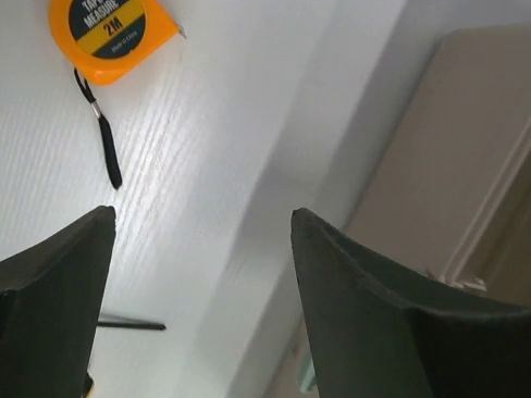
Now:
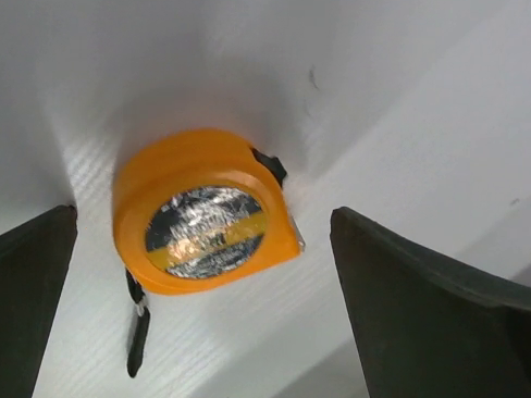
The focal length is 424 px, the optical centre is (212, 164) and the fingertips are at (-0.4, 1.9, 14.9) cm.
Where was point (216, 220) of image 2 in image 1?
[109, 8]
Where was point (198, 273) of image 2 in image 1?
[115, 54]
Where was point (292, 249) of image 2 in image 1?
[172, 28]
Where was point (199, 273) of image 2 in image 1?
[115, 53]
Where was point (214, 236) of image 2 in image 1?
[113, 20]
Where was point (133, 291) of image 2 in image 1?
[85, 93]
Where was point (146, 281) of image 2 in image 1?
[86, 71]
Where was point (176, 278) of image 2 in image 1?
[103, 60]
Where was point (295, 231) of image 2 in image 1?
[170, 17]
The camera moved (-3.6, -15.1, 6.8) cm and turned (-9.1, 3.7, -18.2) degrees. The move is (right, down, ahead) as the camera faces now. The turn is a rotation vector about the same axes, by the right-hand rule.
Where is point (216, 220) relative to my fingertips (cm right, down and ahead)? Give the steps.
Same point in image 1: (109, 8)
Lens distortion: small
Without the rotation = (109, 8) rotated by (9.1, -3.7, 18.2) degrees = (141, -108)
Shift in y = -108 - 220 = -328 px
Pixels from centre = -108 - 164 = -272 px
Depth = (focal length × move down - pixels from centre × move ahead) / shift = (424 × (-15.1) - (-272) × 6.8) / (-328) = (-6402.4 - (-1849.6)) / (-328) = -4552.8 / (-328) = 13.9 cm
Right of the camera = (x - centre x) × depth / focal length = (216 - 212) × 13.9 / 424 = 0.1 cm
Down from the camera = (y - centre y) × depth / focal length = (220 - 164) × 13.9 / 424 = 1.8 cm
From the fingertips = (right, down, depth) - fingertips = (0.1, 1.8, 13.9) - (-0.4, 1.9, 14.9) = (0.5, -0.1, -1.0) cm
Between the fingers? yes
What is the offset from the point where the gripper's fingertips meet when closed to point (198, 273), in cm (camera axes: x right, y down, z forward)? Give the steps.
Same point in image 1: (115, 54)
Lens distortion: small
Without the rotation = (115, 54) rotated by (9.1, -3.7, 18.2) degrees = (133, -55)
Shift in y = -55 - 273 = -328 px
Pixels from centre = -55 - 164 = -219 px
Depth = (focal length × move down - pixels from centre × move ahead) / shift = (424 × (-15.1) - (-219) × 6.8) / (-328) = (-6402.4 - (-1489.2)) / (-328) = -4913.2 / (-328) = 15.0 cm
Right of the camera = (x - centre x) × depth / focal length = (198 - 212) × 15.0 / 424 = -0.5 cm
Down from the camera = (y - centre y) × depth / focal length = (273 - 164) × 15.0 / 424 = 3.9 cm
From the fingertips = (right, down, depth) - fingertips = (-0.5, 3.9, 15.0) - (-0.4, 1.9, 14.9) = (-0.1, 2.0, 0.1) cm
Between the fingers? maybe
